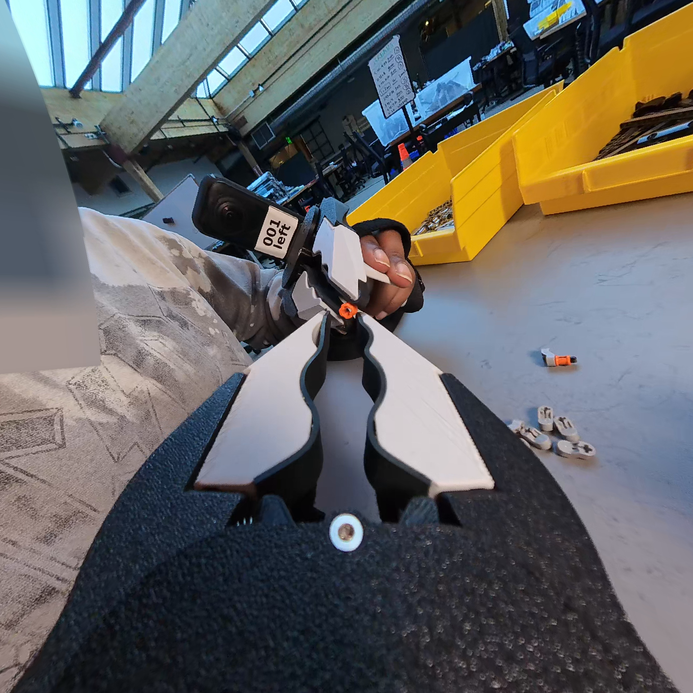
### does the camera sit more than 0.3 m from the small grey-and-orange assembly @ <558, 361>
no

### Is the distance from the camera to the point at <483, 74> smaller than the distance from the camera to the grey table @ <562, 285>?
no

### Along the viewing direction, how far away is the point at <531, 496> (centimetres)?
6.2 cm

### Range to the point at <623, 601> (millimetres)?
112 mm

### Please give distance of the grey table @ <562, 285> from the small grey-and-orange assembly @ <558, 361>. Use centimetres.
9.9 cm

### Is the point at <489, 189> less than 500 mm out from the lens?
yes

